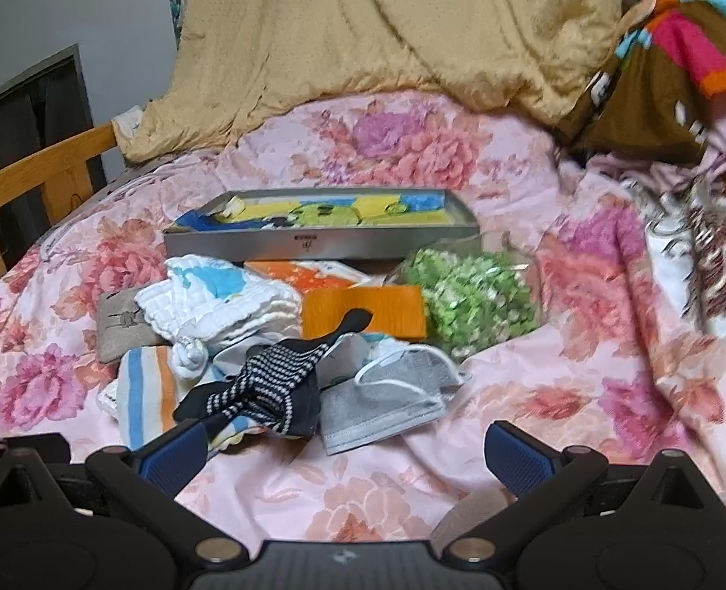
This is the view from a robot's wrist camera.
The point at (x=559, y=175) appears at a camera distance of 671mm.
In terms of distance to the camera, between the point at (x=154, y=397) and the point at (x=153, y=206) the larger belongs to the point at (x=153, y=206).
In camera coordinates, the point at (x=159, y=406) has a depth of 271mm.
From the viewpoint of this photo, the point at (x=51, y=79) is 1338mm away.
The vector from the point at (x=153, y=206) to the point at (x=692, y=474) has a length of 654mm.
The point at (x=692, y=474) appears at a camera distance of 65mm.
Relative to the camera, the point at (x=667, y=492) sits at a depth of 68mm.
